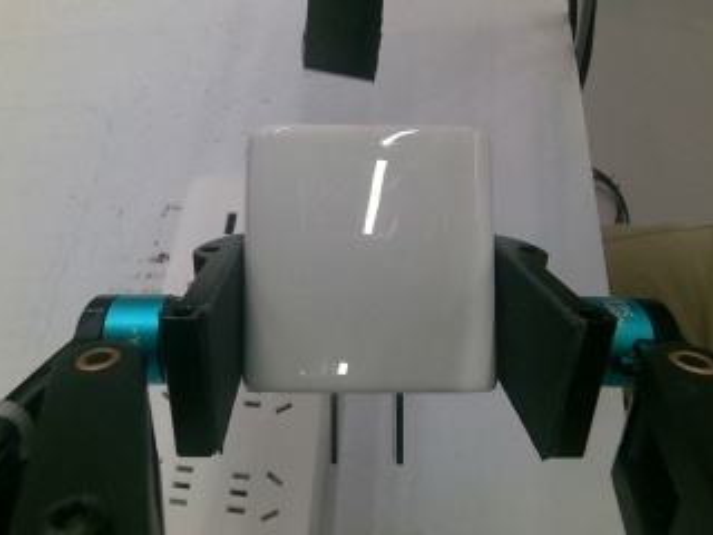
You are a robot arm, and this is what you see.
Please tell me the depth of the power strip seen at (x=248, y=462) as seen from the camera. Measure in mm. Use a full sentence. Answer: From where the picture was taken, the power strip seen at (x=248, y=462) is about 195 mm away.
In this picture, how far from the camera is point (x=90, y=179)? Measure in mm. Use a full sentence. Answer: Point (x=90, y=179) lies at roughly 300 mm from the camera.
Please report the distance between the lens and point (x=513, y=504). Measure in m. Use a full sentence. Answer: The distance from the camera to point (x=513, y=504) is 0.207 m.
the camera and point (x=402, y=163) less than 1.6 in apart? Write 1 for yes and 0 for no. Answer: 0
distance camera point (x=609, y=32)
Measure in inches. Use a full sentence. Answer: The camera sees point (x=609, y=32) at a depth of 53.1 in.
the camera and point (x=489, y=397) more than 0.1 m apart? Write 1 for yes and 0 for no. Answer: 1
